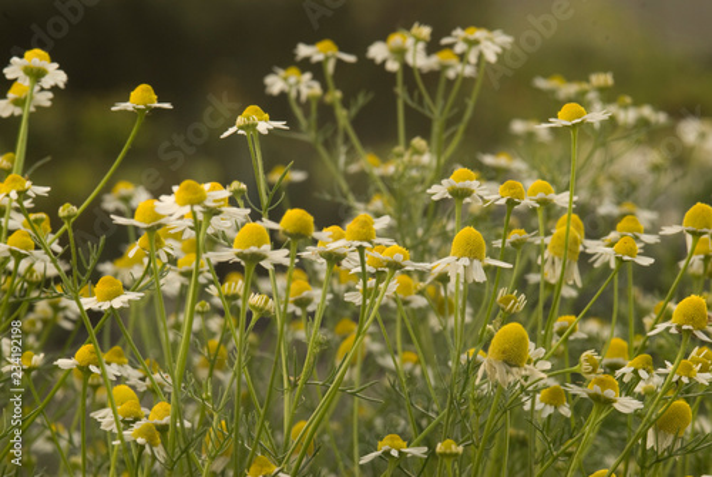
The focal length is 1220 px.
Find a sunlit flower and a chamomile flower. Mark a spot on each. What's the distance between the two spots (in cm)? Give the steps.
Sunlit flower: at (605, 393), depth ~ 30.4 cm
Chamomile flower: at (252, 248), depth ~ 28.6 cm
Gap in the image plane ~ 9.4 cm
Depth gap = 30.4 - 28.6 = 1.8 cm
Total distance = sqrt(gap in the image plane**2 + depth gap**2) = sqrt(9.4**2 + 1.8**2) = 9.6 cm
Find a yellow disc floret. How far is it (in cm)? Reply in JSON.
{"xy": [510, 345], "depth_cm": 28.9}
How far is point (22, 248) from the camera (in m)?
0.334
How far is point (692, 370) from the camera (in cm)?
31.4
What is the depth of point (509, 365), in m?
0.290
